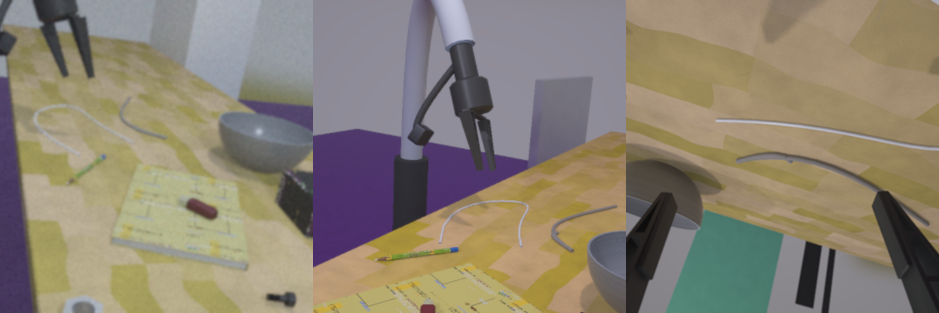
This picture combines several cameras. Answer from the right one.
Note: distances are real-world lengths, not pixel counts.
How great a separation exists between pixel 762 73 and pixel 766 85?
0.036 feet

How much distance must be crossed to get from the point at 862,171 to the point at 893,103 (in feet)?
0.36

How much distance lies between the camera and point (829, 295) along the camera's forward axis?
7.763 feet

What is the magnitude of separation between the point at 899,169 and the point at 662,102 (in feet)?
0.82

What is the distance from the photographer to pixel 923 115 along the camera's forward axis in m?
0.19

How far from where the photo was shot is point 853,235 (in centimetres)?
50.6

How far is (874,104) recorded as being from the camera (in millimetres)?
191

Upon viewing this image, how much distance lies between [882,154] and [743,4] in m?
0.18

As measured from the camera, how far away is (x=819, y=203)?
398 millimetres

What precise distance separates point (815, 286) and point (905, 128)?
2.27m

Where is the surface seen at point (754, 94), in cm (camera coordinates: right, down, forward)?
(-2.3, -5.2, 21.0)

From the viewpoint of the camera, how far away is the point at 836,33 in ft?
0.49

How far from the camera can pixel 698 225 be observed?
39.1 cm

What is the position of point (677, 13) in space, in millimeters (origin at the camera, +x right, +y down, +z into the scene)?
(-68, -92, 159)

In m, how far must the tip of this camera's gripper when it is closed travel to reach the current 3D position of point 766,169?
0.21

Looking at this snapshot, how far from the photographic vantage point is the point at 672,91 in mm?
230

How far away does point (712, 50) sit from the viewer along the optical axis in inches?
7.05

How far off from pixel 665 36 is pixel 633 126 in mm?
177

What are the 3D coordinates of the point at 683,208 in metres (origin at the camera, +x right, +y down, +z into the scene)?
(-0.141, 0.075, 0.354)
